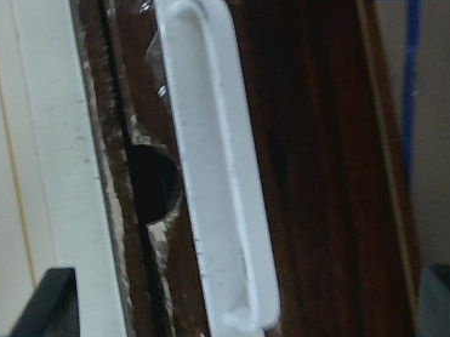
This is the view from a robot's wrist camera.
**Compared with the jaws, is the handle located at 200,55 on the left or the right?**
left

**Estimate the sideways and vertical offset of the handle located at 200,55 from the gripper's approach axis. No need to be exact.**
2 cm to the left, then 5 cm up

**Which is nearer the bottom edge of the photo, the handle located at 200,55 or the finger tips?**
the finger tips

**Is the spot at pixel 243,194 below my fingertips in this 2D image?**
no

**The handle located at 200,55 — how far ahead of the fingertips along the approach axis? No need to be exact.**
13 cm

